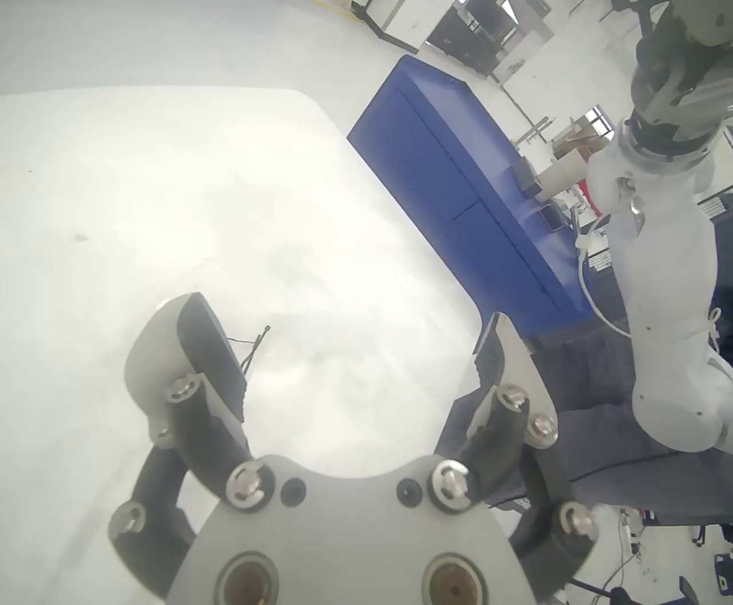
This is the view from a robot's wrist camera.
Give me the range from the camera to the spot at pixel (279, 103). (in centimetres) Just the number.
47
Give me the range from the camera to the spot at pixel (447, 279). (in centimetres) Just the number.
54
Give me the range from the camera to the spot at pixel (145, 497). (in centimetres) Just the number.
6
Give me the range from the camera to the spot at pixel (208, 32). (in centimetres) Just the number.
158
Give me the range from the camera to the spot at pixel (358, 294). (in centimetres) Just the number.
39
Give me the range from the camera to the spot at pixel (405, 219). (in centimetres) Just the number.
55
